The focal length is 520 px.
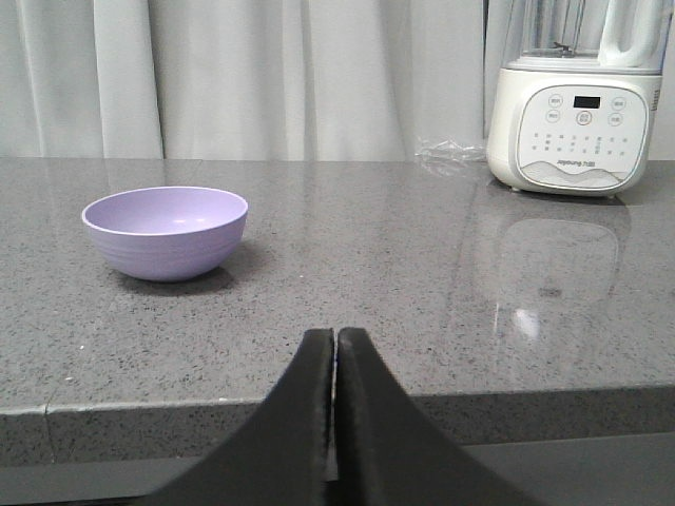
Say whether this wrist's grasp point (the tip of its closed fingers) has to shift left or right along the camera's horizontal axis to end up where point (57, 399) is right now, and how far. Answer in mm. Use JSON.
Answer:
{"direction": "left", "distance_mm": 159}

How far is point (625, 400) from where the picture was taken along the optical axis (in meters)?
0.335

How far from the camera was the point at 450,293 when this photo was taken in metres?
0.440

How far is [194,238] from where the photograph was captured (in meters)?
0.398

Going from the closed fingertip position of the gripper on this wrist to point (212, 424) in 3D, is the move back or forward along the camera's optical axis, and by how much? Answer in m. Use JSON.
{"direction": "forward", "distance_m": 0.185}

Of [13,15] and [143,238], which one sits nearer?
[143,238]

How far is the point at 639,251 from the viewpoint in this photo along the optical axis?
0.548 metres

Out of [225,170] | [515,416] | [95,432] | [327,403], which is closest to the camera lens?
[327,403]

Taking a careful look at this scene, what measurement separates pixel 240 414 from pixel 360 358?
0.750 feet

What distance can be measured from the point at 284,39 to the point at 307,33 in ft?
0.129

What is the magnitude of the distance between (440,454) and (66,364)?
0.323 meters

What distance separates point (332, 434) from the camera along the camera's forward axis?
0.382ft

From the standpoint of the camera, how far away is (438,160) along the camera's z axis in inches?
36.08

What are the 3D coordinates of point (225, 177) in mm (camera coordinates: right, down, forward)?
(-167, -88, 777)

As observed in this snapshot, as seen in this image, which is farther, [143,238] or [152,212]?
[152,212]

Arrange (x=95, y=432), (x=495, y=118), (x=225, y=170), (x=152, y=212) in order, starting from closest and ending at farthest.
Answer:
(x=95, y=432), (x=152, y=212), (x=495, y=118), (x=225, y=170)

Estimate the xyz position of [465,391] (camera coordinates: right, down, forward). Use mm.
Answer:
(78, 94, 320)

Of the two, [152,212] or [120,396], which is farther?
[152,212]

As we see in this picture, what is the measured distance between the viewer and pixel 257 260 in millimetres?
490

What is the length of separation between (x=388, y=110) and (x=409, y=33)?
13.0 centimetres

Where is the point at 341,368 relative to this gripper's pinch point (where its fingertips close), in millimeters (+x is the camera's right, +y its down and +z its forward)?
(1, -5, -21)

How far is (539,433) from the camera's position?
337 mm

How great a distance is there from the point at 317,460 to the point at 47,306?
1.298 feet

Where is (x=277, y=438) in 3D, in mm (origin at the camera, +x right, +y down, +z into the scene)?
(-8, 28, 74)

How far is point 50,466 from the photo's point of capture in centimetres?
30.4

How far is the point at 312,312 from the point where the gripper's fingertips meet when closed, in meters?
0.284

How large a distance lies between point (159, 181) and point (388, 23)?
1.457ft
